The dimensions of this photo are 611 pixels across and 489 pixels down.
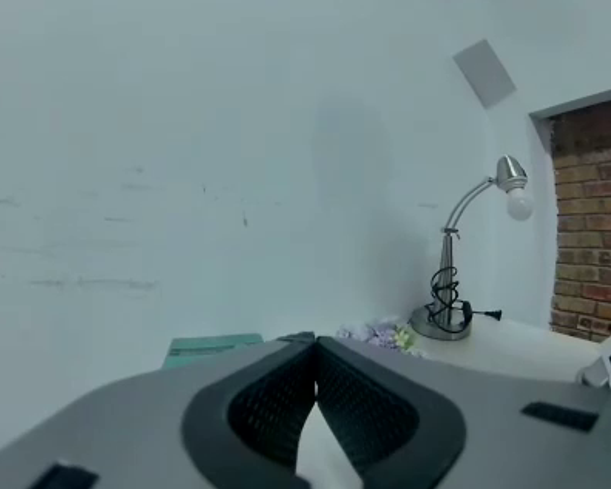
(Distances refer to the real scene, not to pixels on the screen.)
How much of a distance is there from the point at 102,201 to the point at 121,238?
2.92 inches

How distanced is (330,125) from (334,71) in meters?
0.144

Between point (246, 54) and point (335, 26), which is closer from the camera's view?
point (246, 54)

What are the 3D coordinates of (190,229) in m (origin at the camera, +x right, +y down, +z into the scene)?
(-0.203, -0.026, 0.389)

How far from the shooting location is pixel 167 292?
0.382m

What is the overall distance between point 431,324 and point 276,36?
746mm

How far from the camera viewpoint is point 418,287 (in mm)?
574

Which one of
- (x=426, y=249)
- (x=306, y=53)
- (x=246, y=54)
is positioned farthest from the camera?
(x=426, y=249)

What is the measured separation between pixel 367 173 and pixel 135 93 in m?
0.505

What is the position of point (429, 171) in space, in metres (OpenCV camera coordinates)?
(0.336, -0.194, 0.564)

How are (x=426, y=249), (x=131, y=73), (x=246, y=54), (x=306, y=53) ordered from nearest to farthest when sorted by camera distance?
(x=131, y=73) → (x=246, y=54) → (x=306, y=53) → (x=426, y=249)

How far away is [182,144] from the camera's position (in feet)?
1.218

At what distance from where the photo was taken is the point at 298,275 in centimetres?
46.1

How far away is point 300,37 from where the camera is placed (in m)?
0.421

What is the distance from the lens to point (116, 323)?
0.352m

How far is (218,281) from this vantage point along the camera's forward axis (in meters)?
0.411

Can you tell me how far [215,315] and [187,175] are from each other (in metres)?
0.260

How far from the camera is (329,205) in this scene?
472 millimetres

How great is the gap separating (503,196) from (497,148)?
0.174 metres

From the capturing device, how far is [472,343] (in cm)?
43.4

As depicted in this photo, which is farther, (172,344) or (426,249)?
(426,249)

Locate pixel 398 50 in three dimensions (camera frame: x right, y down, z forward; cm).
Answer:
(26.6, -55.8, 51.3)

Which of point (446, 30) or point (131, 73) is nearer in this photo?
point (131, 73)
